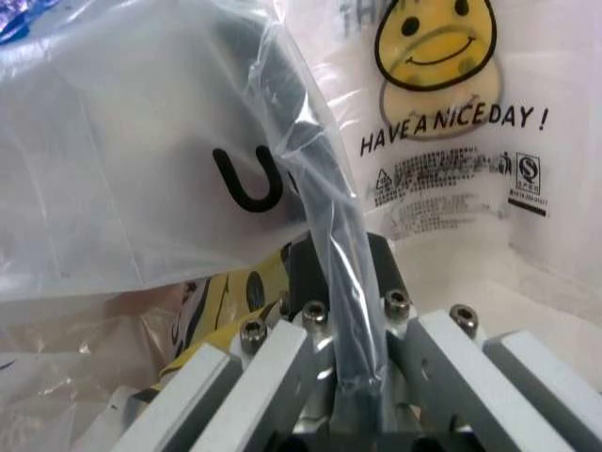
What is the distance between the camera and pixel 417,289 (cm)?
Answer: about 41.8 cm
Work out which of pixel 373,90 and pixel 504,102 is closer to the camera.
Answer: pixel 504,102
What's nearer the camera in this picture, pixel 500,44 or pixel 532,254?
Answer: pixel 500,44
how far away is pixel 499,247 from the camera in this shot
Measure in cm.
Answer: about 33.3 cm
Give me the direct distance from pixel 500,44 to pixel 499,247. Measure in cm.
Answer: about 16.2 cm
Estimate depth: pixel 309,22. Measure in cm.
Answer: about 30.4 cm
